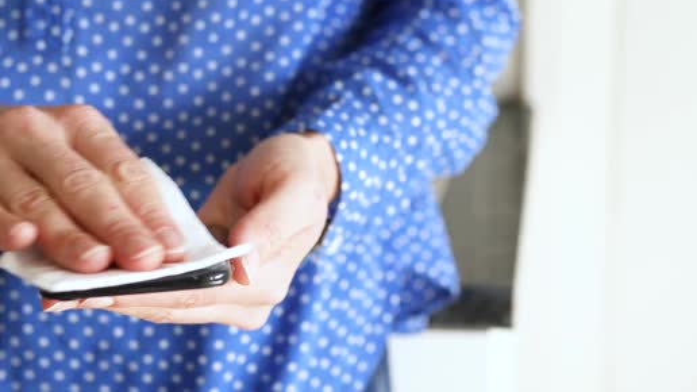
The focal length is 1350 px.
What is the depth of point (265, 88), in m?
1.15
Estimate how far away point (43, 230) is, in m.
0.85
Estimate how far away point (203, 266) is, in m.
0.81
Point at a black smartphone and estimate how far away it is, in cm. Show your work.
Position in the image: (154, 285)
Endpoints: (42, 296), (231, 273)
Size in pixels = sqrt((231 - 42)^2 + (296 - 273)^2) = 190 px
Physical size ≈ 11.5 cm
Depth = focal length * physical size / size in pixels = 1350 * 11.5 / 190 = 81.7 cm
